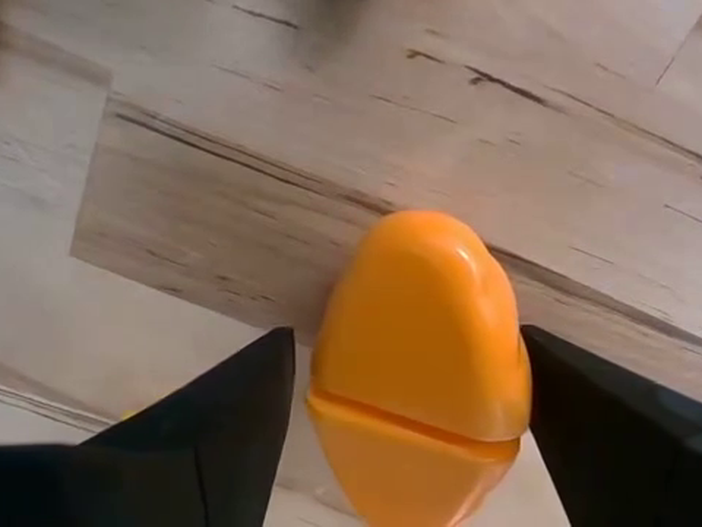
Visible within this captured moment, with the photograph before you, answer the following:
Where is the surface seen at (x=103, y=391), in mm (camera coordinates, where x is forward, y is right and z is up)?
(123, -64, -33)

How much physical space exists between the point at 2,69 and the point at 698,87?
0.462 feet

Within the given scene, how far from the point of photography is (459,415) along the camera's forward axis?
0.085 meters

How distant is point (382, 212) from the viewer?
0.350 feet

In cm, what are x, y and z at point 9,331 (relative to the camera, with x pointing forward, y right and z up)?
(11.7, -8.3, -1.7)

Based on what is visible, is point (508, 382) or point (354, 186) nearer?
point (508, 382)

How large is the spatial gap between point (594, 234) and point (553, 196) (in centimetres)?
1.4

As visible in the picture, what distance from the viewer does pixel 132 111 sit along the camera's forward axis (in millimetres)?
99

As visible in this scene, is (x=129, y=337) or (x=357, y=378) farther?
(x=129, y=337)

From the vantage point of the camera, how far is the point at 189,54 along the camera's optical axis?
0.095 m

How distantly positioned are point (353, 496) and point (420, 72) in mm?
90

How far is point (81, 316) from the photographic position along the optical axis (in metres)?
0.116

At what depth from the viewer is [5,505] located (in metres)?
0.037

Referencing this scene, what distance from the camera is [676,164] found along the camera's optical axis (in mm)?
100

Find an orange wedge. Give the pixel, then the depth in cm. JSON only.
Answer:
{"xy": [423, 337], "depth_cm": 8.3}

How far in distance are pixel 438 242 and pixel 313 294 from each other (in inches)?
1.68

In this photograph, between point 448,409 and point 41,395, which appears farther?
point 41,395

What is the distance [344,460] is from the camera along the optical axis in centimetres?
9.8
